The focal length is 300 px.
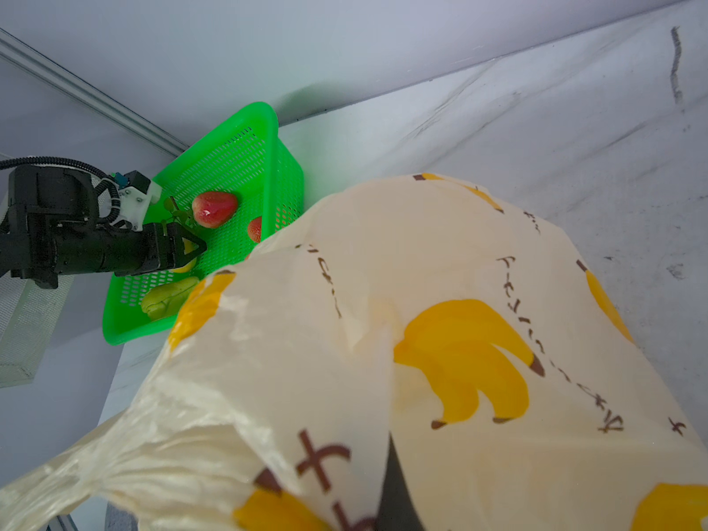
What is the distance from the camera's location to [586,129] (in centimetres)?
25.5

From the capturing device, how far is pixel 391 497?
0.230 ft

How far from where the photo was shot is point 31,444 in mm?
563

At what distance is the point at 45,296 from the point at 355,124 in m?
0.53

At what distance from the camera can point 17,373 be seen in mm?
452

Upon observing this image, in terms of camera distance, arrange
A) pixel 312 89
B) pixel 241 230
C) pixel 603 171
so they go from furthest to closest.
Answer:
pixel 241 230, pixel 312 89, pixel 603 171

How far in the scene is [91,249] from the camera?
1.255 feet

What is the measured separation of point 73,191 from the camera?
36.6 centimetres

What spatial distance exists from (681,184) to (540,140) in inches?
4.14

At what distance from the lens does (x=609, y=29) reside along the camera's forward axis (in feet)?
0.87

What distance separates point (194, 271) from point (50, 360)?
32.4 cm

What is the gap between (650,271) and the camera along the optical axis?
20.9cm

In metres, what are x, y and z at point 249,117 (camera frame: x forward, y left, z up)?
(0.393, 0.138, 0.185)

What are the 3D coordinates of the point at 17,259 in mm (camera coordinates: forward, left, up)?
(321, 352, 6)

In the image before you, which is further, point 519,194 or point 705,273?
point 519,194

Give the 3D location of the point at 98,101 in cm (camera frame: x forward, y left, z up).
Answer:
(60.0, 51.1, 30.7)

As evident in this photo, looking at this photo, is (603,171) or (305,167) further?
(305,167)

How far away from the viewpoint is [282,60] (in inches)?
16.64

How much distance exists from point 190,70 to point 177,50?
0.04 metres

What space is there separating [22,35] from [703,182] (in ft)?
2.95

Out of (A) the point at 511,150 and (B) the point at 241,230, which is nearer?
(A) the point at 511,150

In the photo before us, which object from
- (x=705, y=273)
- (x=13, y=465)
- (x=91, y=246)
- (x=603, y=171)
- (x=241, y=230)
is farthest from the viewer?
(x=13, y=465)

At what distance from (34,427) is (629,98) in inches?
38.05
